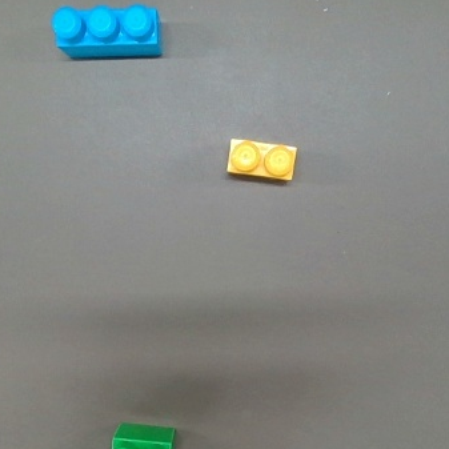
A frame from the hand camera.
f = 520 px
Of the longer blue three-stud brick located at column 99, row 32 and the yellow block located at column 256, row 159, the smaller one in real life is the yellow block.
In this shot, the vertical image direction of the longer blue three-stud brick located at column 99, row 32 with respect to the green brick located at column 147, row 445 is up.
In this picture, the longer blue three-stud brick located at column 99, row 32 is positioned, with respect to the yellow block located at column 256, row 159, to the left.
